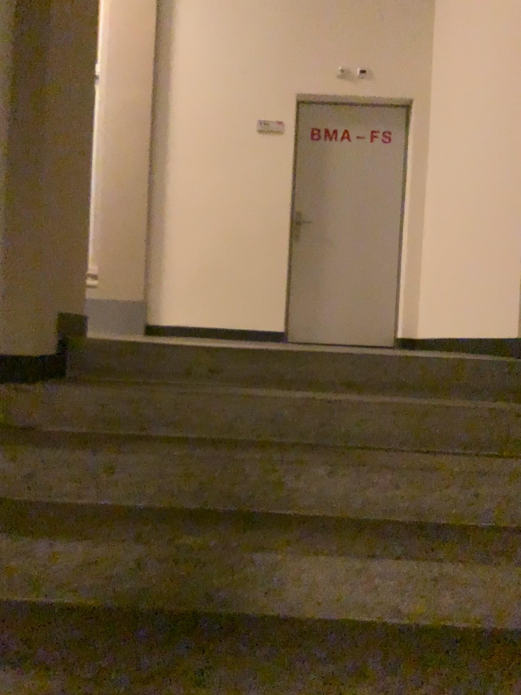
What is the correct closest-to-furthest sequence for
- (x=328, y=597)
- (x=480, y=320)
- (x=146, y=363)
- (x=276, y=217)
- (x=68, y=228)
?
(x=328, y=597)
(x=68, y=228)
(x=146, y=363)
(x=480, y=320)
(x=276, y=217)

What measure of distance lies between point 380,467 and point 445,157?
3.08 meters

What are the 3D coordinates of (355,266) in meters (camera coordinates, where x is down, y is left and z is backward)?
(-0.61, -0.80, -4.86)

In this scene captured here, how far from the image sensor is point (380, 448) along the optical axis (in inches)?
75.3

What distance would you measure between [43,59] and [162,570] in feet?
5.72

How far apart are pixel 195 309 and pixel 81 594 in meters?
3.46

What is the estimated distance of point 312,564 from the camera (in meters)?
1.45

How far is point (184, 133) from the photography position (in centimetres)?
475

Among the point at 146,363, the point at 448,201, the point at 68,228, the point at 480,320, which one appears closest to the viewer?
the point at 68,228

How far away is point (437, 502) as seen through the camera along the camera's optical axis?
171cm

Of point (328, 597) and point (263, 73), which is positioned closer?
point (328, 597)

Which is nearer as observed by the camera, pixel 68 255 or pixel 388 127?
pixel 68 255

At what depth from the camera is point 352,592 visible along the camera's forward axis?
4.70 ft

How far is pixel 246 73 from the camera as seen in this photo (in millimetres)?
4746

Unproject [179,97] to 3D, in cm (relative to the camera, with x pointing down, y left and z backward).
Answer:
(-196, 65, -473)

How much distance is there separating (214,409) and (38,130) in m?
1.17

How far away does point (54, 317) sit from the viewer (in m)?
2.21

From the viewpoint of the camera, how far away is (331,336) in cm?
485

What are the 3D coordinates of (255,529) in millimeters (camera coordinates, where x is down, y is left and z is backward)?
(499, 11, -1540)

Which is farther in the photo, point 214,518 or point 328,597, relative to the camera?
point 214,518

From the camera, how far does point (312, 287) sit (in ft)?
16.0

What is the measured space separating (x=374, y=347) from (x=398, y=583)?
4.33ft

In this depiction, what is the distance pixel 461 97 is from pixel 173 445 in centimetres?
320
